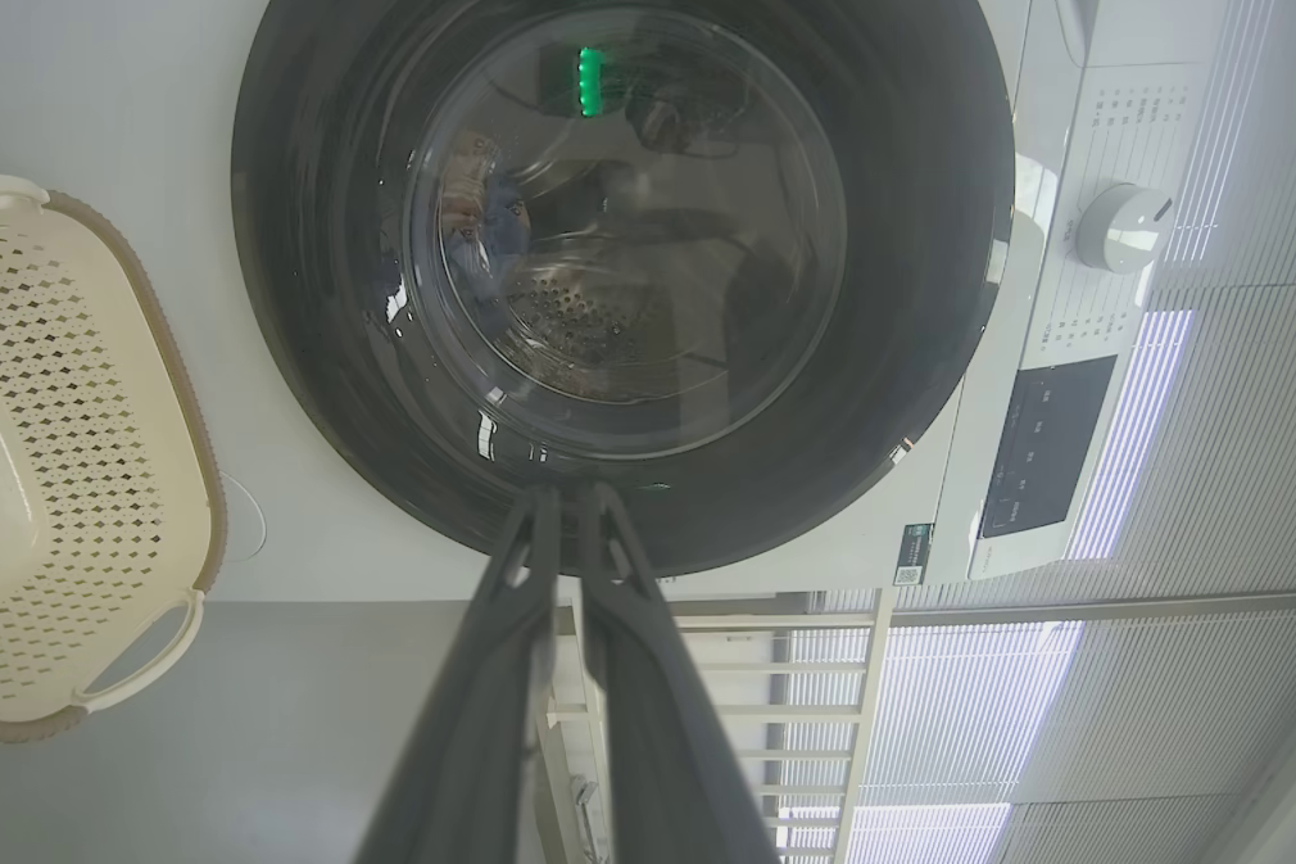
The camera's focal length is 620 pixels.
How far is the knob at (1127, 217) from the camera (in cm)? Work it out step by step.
Actual span: about 5.4 cm
Endpoints: (1110, 271), (1138, 186)
Span in the image = sqrt((1138 - 1110)^2 + (271 - 186)^2) = 89 px
Depth = focal length * actual span / span in the image = 620 * 5.4 / 89 = 37.6 cm
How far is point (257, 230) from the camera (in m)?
0.396
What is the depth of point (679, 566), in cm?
49.4
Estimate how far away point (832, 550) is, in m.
0.526
